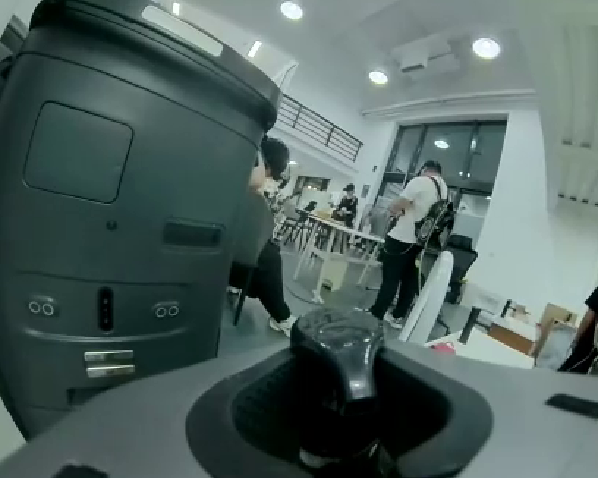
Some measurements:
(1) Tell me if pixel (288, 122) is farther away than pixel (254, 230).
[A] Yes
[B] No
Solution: [A] Yes
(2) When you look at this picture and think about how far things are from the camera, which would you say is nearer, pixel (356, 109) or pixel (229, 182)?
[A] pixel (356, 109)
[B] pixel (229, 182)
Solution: [B] pixel (229, 182)
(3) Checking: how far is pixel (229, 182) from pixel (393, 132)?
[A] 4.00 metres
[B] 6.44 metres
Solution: [B] 6.44 metres
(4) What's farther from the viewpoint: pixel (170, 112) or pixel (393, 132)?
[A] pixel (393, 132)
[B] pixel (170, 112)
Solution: [A] pixel (393, 132)
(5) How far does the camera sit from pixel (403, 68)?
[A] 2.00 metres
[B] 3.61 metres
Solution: [B] 3.61 metres
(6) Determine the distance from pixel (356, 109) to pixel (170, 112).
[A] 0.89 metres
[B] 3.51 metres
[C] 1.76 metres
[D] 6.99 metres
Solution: [D] 6.99 metres
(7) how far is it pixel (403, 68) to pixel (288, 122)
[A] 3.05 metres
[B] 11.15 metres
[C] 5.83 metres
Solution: [A] 3.05 metres
